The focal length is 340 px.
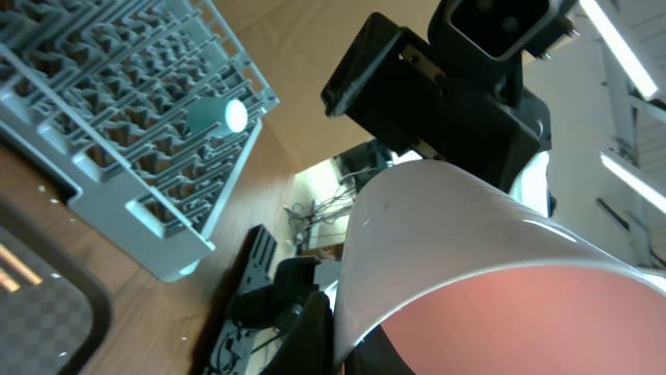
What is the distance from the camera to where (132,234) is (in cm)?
41.0

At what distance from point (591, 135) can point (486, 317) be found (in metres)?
4.318

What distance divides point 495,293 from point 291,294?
37.5 cm

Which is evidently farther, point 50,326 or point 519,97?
point 50,326

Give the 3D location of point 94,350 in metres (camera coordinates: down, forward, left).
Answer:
(0.169, 0.347, 0.251)

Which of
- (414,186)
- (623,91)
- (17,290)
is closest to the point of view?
(414,186)

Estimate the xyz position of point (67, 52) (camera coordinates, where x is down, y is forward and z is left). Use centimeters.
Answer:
(-18.3, 45.3, 36.3)

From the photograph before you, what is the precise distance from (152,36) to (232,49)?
0.836ft

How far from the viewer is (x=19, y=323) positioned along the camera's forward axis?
30.5 cm

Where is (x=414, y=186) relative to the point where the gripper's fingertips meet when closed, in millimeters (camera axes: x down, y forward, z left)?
(-34, 16, -27)

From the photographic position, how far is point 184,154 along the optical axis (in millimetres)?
551

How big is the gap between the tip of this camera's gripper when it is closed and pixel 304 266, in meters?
0.405

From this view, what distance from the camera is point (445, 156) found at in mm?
233

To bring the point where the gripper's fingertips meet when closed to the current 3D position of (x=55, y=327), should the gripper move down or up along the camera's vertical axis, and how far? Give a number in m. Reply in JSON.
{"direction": "down", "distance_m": 0.103}

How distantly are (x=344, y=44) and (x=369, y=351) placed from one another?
863 millimetres

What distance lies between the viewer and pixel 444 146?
0.757 feet

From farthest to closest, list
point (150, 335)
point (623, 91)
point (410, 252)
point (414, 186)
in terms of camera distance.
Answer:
point (623, 91)
point (150, 335)
point (414, 186)
point (410, 252)

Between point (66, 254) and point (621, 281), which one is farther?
point (66, 254)

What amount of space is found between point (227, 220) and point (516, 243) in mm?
619

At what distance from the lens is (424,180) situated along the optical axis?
0.114m

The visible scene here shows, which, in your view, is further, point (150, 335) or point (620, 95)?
point (620, 95)

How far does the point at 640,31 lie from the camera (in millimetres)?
2801

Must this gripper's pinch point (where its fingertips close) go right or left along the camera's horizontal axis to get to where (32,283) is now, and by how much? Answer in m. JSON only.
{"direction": "left", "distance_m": 0.293}

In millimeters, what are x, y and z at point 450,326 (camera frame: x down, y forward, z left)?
(50, 122, -42)

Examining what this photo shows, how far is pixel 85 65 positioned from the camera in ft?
1.502

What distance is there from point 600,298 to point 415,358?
62 millimetres

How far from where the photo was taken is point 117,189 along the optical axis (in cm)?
37.2
